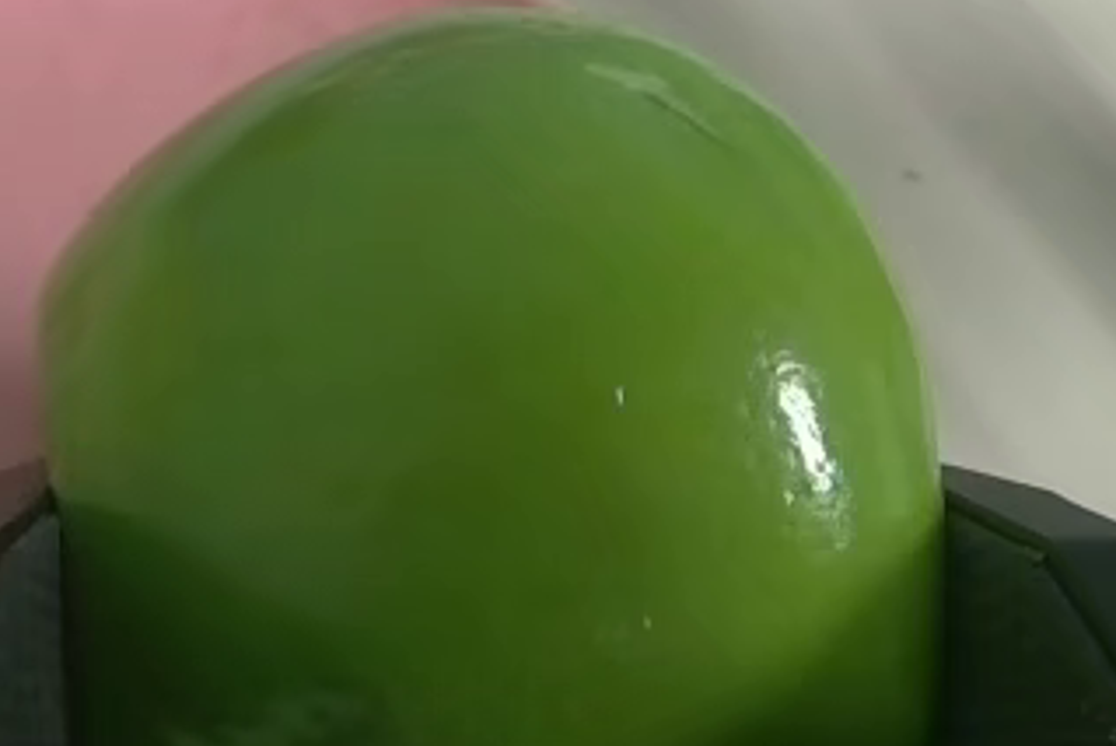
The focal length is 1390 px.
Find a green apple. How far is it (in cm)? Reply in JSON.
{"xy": [498, 481], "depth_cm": 7.9}
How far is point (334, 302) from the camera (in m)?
0.085
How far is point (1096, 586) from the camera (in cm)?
7.6
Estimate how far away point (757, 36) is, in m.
0.296
